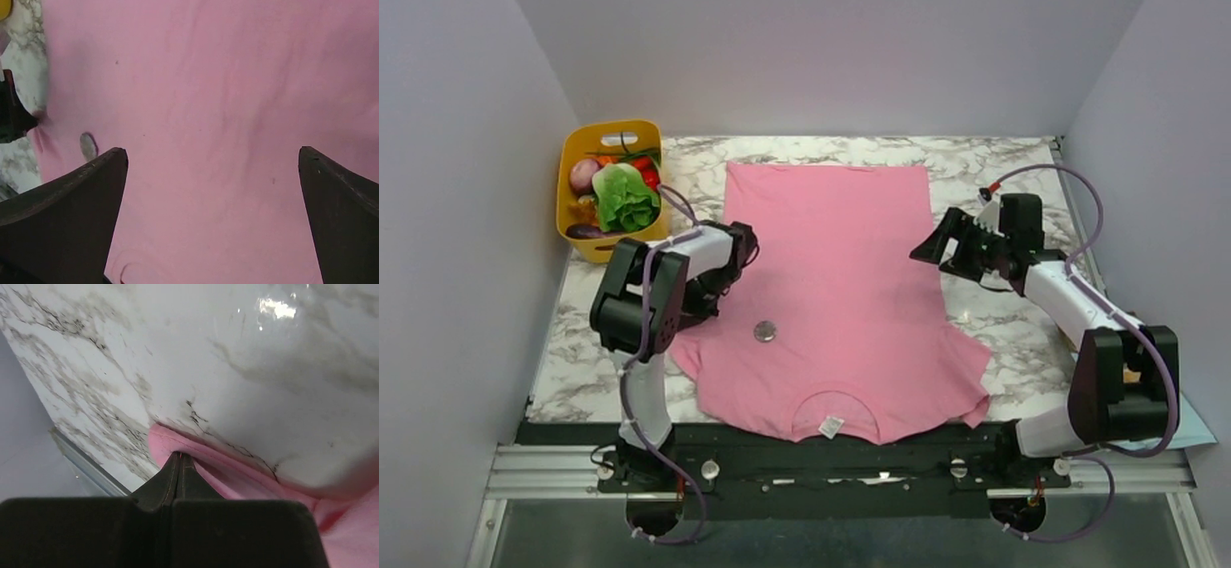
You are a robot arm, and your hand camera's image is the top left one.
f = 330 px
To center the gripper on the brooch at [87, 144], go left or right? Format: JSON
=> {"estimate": "left"}
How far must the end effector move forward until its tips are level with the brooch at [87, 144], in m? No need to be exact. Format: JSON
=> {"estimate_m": 0.17}
